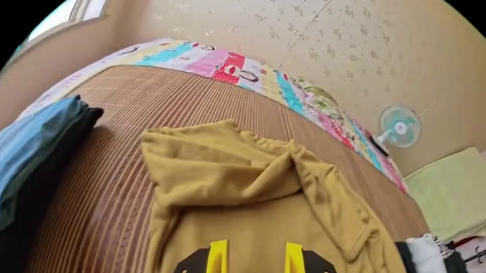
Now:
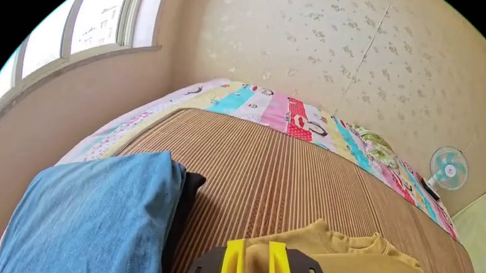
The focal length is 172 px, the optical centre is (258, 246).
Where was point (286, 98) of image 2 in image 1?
[226, 53]
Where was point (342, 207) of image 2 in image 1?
[251, 131]
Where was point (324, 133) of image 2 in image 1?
[256, 79]
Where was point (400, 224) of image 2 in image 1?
[328, 158]
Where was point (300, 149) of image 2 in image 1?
[219, 89]
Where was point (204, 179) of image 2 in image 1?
[105, 113]
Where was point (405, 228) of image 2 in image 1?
[335, 163]
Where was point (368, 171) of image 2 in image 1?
[299, 113]
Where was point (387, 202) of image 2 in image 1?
[315, 138]
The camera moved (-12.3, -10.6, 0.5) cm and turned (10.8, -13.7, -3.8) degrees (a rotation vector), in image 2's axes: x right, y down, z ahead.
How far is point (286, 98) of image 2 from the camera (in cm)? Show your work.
Match in image 1: (226, 53)
Lens distortion: too large to triangulate
Depth ~ 89.8 cm
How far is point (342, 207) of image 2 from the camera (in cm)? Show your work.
Match in image 1: (251, 131)
Lens distortion: too large to triangulate
Depth ~ 40.5 cm
